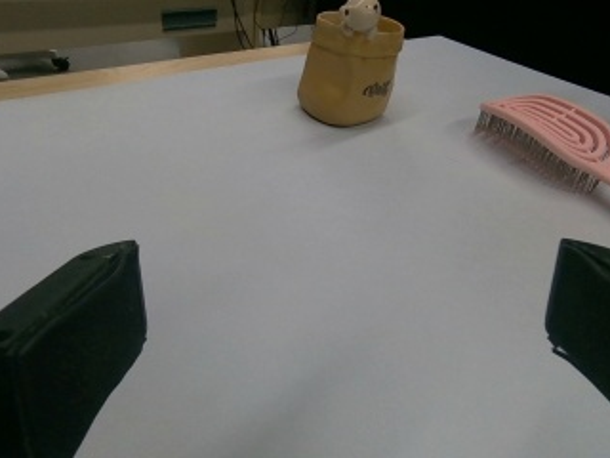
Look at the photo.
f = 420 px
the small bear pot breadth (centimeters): 7.4
